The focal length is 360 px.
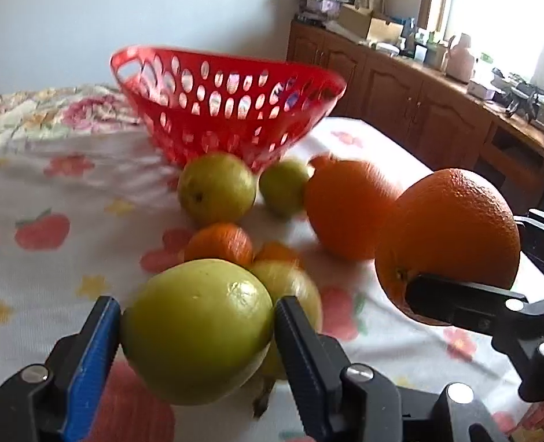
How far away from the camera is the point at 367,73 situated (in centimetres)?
168.2

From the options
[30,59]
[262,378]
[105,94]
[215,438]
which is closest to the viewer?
[215,438]

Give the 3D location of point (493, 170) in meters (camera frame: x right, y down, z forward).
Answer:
(0.903, -0.190, 1.218)

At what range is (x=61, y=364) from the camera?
0.234ft

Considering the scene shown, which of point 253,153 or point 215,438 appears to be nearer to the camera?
point 215,438

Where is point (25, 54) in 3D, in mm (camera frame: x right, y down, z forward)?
(-1349, -966, 1487)

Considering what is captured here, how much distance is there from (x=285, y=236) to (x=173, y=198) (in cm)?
10.6

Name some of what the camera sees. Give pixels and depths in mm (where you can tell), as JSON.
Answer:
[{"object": "green fruit", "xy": [197, 330], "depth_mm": 97}, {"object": "red basket", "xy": [232, 107]}]

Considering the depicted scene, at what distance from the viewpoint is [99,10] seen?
1.560 meters

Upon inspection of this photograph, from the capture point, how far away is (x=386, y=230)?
0.164m

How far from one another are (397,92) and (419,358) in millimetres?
1560

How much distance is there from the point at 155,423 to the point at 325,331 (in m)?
0.124

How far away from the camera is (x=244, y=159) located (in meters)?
0.327

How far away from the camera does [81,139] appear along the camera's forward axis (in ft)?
1.202

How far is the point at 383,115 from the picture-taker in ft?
5.426

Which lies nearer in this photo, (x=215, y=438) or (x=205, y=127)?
(x=215, y=438)

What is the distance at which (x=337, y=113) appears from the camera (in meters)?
1.961

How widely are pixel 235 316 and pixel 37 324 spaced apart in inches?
6.26
